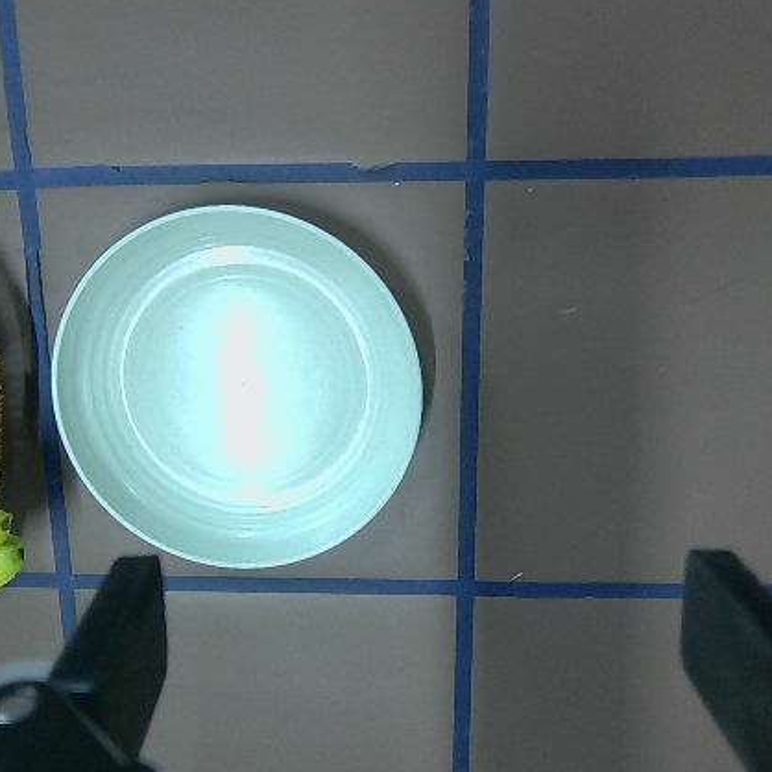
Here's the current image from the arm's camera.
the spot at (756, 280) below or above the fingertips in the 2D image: above
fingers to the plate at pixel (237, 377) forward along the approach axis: 12.2 inches
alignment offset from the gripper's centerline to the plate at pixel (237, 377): left: 3.4 inches, down: 1.4 inches
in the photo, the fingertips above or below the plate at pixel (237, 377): below
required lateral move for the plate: left
